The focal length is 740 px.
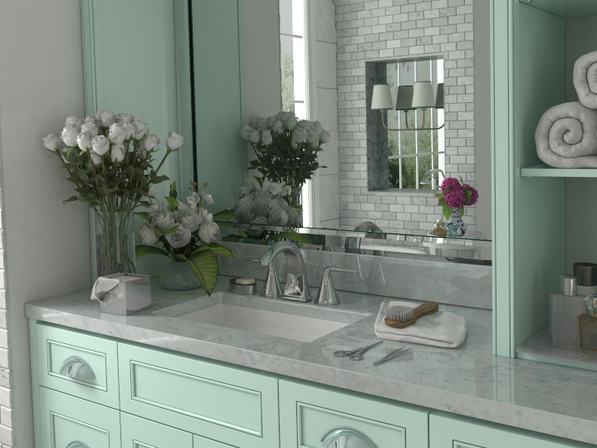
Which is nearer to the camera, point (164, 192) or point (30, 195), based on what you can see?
point (30, 195)

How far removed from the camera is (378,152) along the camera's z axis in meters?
2.45

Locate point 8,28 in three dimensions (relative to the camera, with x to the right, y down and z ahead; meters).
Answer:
(-0.95, -0.64, 2.33)

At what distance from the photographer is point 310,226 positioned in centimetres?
263

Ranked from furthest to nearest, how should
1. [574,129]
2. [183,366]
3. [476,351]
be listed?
[183,366]
[476,351]
[574,129]

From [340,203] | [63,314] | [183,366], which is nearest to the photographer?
[183,366]

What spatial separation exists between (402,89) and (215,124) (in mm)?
805

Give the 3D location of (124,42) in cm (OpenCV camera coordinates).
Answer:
(-65, -67, 267)

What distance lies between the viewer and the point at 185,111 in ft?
9.50

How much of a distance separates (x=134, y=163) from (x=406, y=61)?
95 centimetres

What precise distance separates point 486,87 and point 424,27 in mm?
280

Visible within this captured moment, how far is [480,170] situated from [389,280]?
48 cm

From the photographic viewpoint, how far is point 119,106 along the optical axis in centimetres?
267

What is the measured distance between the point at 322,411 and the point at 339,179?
0.95m

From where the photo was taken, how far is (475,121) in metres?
2.25

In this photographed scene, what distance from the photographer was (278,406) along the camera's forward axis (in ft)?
6.19

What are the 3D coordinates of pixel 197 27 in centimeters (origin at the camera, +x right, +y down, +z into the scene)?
(-40, -77, 283)

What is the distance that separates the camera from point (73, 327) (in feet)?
7.85

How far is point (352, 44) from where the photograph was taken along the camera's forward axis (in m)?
2.45

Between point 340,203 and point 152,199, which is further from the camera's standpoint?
point 152,199

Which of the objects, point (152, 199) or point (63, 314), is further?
point (152, 199)

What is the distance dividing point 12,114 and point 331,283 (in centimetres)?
119

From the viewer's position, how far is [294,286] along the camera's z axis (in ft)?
8.06
